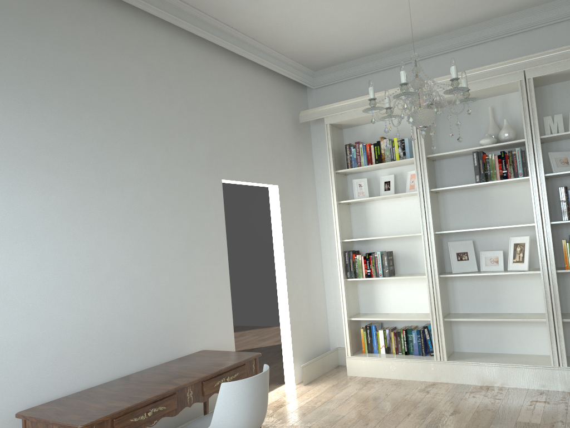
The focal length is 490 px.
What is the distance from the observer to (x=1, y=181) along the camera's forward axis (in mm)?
2662

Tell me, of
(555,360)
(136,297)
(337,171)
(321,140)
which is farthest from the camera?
(321,140)

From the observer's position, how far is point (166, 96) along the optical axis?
12.5ft

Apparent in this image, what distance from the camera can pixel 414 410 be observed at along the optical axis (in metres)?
3.91

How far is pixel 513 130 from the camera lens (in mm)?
4393

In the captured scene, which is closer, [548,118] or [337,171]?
[548,118]

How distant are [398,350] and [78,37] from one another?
395 cm

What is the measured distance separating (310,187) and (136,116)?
8.30ft

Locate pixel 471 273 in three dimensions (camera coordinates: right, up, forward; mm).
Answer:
(1706, -547, 4509)

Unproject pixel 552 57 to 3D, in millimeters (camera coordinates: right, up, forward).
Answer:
(2227, 1300, 4110)

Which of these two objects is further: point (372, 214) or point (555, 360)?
point (372, 214)

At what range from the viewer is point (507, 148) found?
4.62 m

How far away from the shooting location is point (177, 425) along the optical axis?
3541 mm

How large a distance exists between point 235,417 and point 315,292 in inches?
116

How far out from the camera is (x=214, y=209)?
4.14 meters

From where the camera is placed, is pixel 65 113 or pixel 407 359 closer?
pixel 65 113

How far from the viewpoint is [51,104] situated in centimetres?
296

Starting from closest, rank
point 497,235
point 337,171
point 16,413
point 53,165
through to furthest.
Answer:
point 16,413 < point 53,165 < point 497,235 < point 337,171

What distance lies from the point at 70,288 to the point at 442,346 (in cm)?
330

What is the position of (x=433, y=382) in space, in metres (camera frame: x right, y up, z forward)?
(1.39, -1.57, 4.62)

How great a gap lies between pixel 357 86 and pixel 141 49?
2624 mm

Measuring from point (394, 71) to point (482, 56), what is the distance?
2.87 feet

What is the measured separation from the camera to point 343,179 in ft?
17.8
